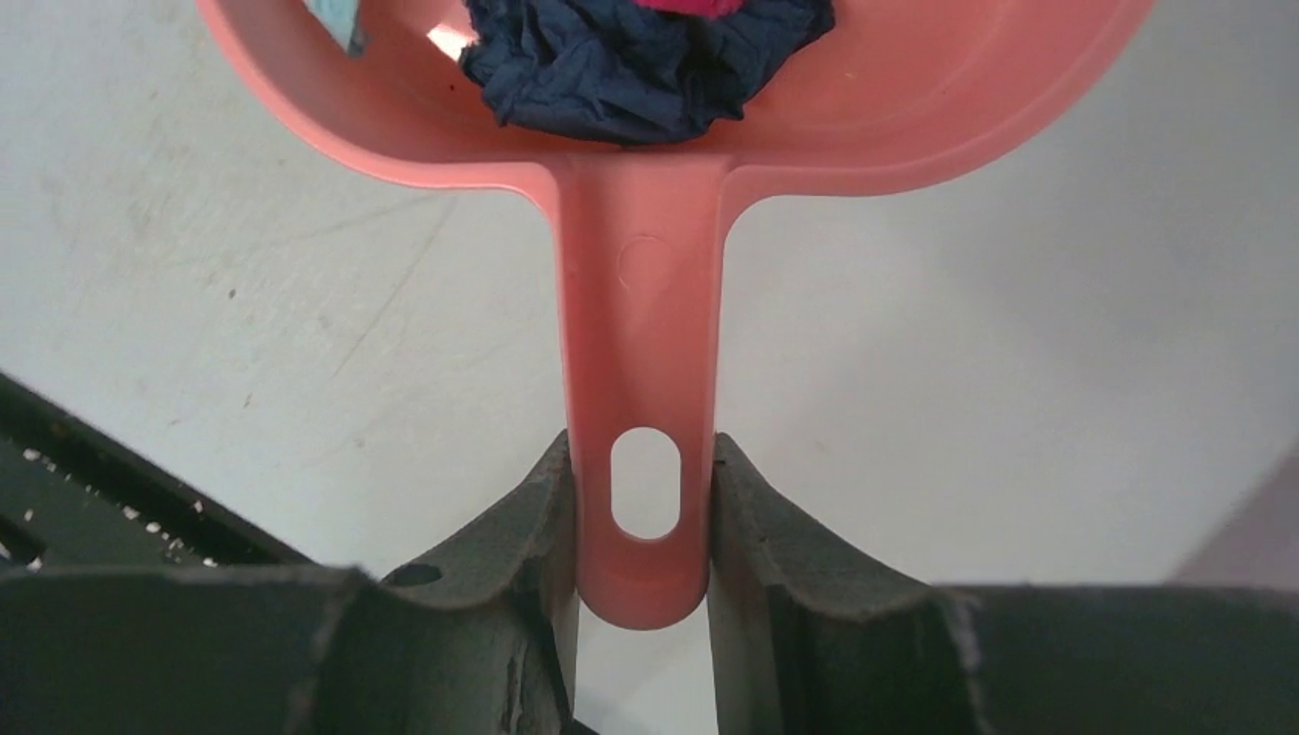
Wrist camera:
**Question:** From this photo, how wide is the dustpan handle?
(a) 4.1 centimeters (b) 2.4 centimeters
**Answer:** b

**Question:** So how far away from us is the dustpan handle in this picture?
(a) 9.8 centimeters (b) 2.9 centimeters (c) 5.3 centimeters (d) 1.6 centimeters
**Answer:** a

